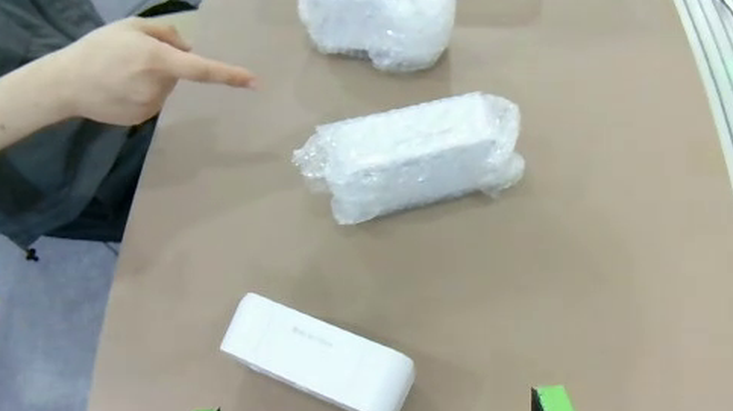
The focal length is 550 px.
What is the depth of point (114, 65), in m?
0.367
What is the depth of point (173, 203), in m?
0.516
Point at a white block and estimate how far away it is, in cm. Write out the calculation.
Position in the image: (336, 366)
Endpoints: (233, 320), (405, 395)
Size in pixels = sqrt((405 - 233)^2 + (395 - 320)^2) = 188 px
Physical size: about 13.4 cm
Depth = focal length * physical size / size in pixels = 550 * 13.4 / 188 = 39.2 cm
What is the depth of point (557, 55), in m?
0.538
